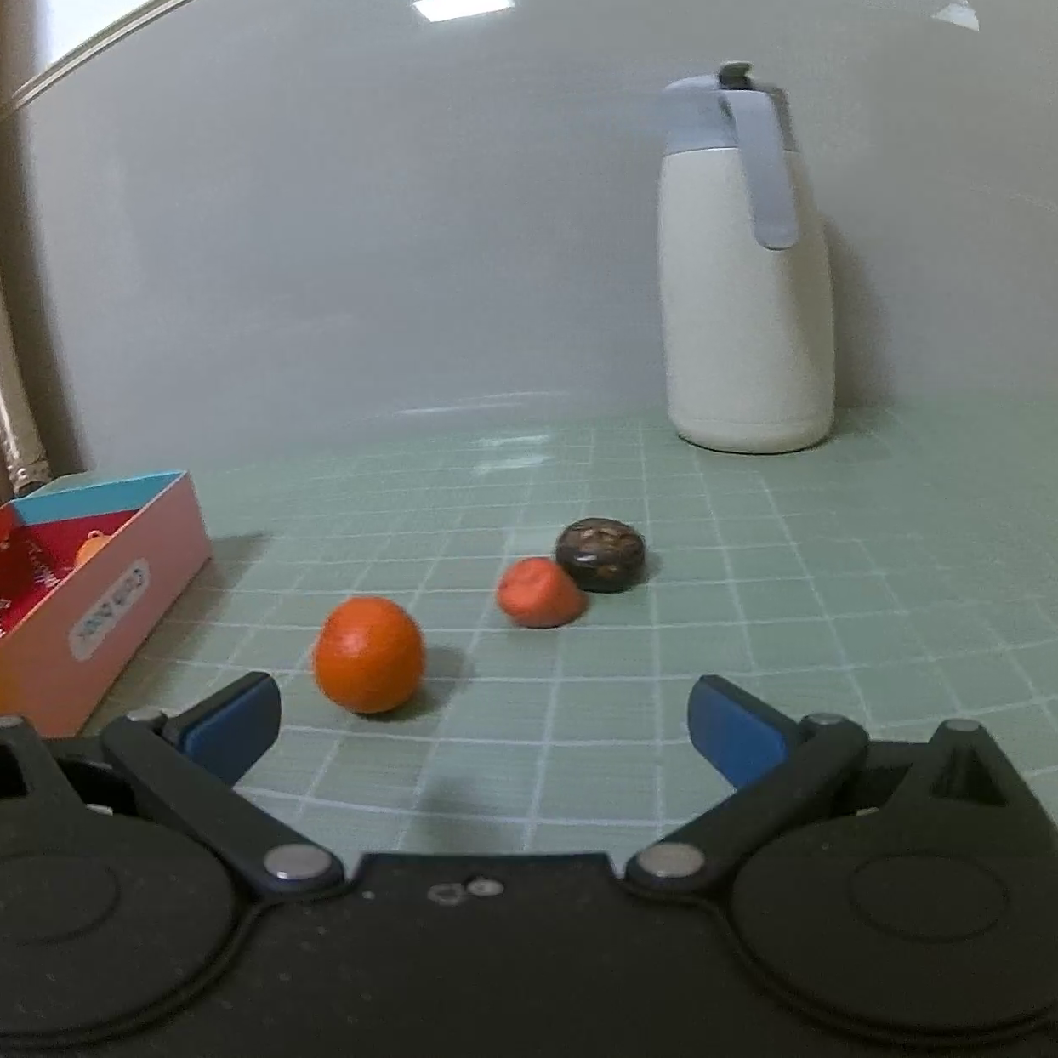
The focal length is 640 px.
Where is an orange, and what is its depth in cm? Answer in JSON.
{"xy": [368, 655], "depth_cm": 20.5}
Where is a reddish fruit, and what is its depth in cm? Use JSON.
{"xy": [541, 593], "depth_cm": 25.0}
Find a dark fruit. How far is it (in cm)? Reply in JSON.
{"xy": [600, 554], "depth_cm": 26.9}
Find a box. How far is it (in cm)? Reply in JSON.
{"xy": [111, 617], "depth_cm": 25.8}
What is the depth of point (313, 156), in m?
0.502
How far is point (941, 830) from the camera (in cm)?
5.2
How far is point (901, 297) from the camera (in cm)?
43.1
